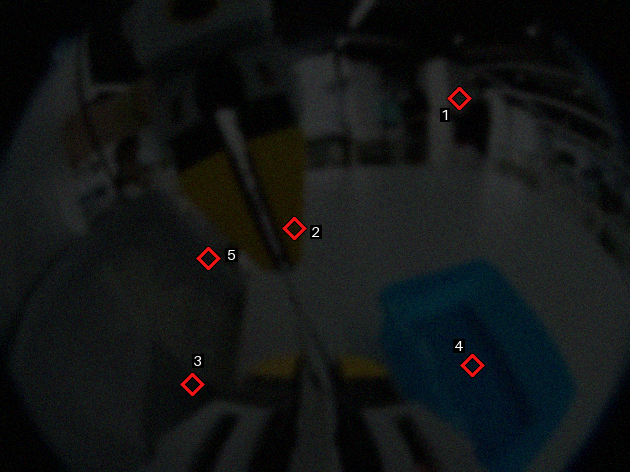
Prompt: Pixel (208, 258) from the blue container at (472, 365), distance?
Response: 0.276 meters

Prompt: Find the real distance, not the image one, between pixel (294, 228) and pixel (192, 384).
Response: 0.169 meters

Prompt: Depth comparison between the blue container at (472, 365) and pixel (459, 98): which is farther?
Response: Pixel (459, 98)

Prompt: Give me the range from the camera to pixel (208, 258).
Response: 0.202 meters

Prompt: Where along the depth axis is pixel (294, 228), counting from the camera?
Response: 0.067 meters

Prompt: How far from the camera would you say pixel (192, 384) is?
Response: 0.129 meters

